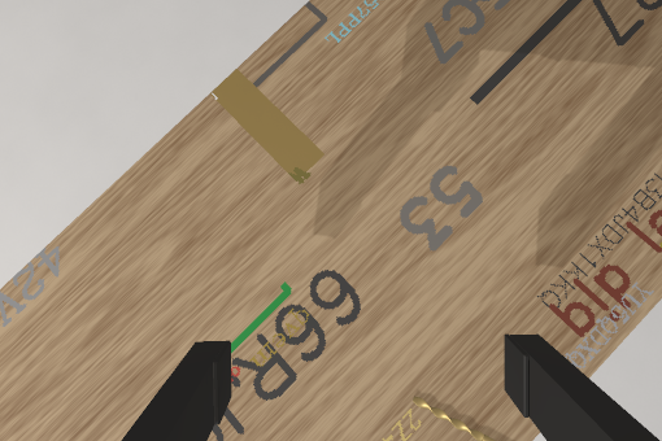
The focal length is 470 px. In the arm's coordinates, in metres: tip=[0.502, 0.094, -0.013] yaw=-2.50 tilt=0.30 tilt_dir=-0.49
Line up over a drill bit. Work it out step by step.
Drill bit: at (483, 439)
Where the gripper would land: (375, 347)
Offset right in the image ≈ 0.041 m
Offset up in the image ≈ -0.033 m
Image right, in the arm's axes = (cos(yaw), sin(yaw)) = (cos(-2.50), sin(-2.50)) = (-0.801, -0.598)
Image up, in the arm's axes = (-sin(yaw), cos(yaw)) = (0.598, -0.801)
Move = offset right × image right + offset up × image up = 0.041 × (-0.801, -0.598) + (-0.033) × (0.598, -0.801) = (-0.053, 0.002) m
Goal = tip + move = (0.502, 0.094) + (-0.053, 0.002) = (0.449, 0.096) m
Length of the move = √((-0.053)² + 0.002²) = 0.053 m
Lined up before moving (within 0.02 m)? 0.053 ≥ 0.02, so no
